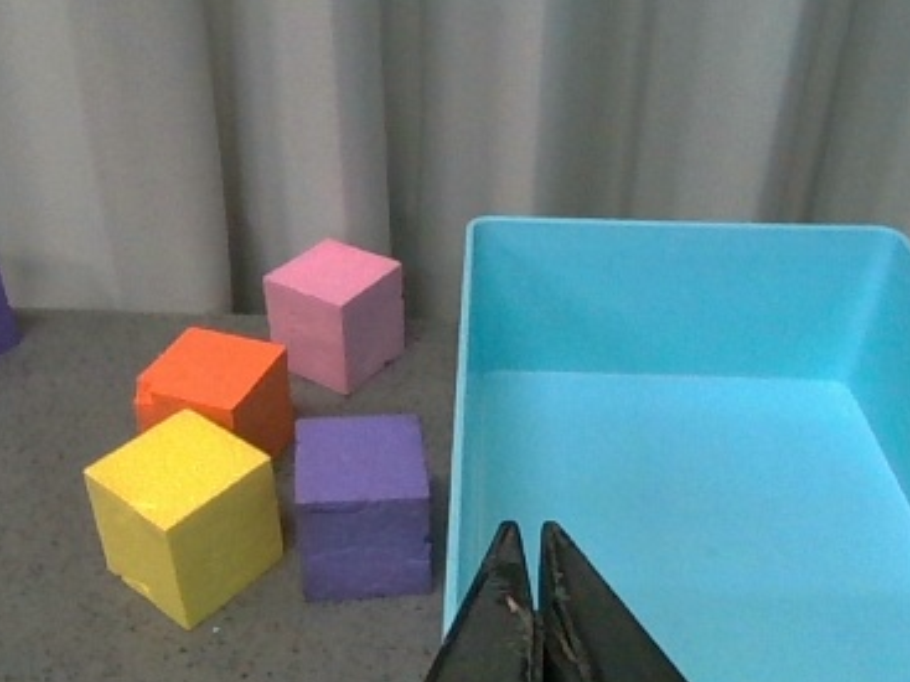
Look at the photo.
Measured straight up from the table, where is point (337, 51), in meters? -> 0.184
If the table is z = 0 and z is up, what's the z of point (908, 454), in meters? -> 0.024
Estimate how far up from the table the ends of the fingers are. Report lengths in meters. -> 0.272
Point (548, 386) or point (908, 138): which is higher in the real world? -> point (908, 138)
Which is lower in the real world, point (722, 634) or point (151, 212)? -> point (722, 634)
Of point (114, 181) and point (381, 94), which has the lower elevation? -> point (114, 181)
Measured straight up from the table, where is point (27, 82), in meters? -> 0.159
